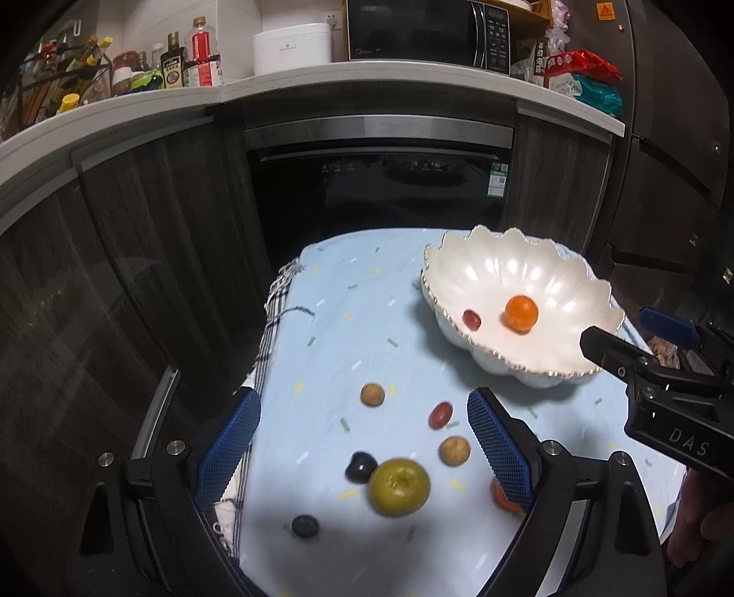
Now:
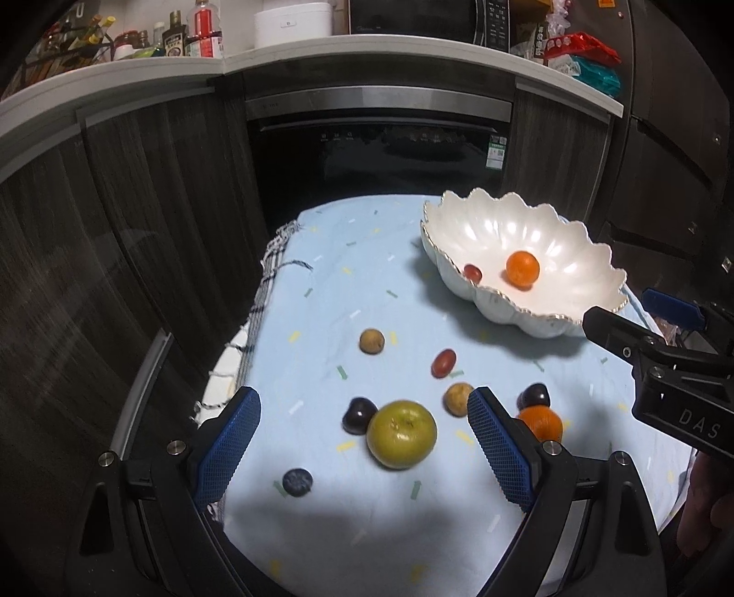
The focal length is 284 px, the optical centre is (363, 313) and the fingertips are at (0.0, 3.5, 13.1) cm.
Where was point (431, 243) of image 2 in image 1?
[431, 295]
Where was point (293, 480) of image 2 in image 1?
[301, 525]
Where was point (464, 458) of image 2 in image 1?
[456, 502]
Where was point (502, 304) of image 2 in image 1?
[498, 363]
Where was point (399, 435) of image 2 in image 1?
[396, 491]
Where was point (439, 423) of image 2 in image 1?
[433, 477]
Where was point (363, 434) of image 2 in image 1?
[364, 484]
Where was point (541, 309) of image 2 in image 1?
[537, 359]
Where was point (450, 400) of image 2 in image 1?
[445, 453]
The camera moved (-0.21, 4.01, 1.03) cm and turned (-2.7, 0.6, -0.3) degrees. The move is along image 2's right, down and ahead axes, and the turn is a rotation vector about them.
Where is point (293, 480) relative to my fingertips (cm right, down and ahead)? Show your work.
In image 1: (301, 525)
Lens distortion: too large to triangulate
Depth ≈ 16.8 cm
Right of the camera ≈ -4.9 cm
Down from the camera ≈ 11.5 cm
Offset = (right, down, depth) - fingertips = (-4.9, 11.5, 16.8) - (0.0, 3.5, 13.1) = (-4.9, 8.0, 3.7) cm
Between the fingers? no
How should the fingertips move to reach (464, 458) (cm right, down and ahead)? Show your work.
In image 1: (456, 502)
Lens distortion: too large to triangulate
Depth ≈ 18.4 cm
Right of the camera ≈ 7.6 cm
Down from the camera ≈ 10.9 cm
Offset = (right, down, depth) - fingertips = (7.6, 10.9, 18.4) - (0.0, 3.5, 13.1) = (7.6, 7.4, 5.3) cm
Between the fingers? no
